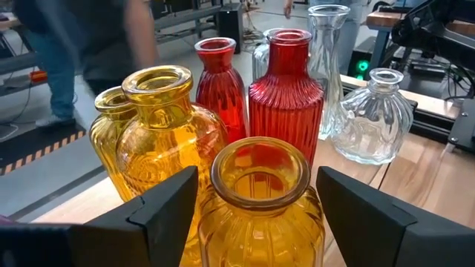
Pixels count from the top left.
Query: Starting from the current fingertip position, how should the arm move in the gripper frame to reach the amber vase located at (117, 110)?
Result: left 0.093m, up 0.016m, forward 0.063m
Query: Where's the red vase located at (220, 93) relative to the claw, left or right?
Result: left
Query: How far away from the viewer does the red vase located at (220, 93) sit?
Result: approximately 0.221m
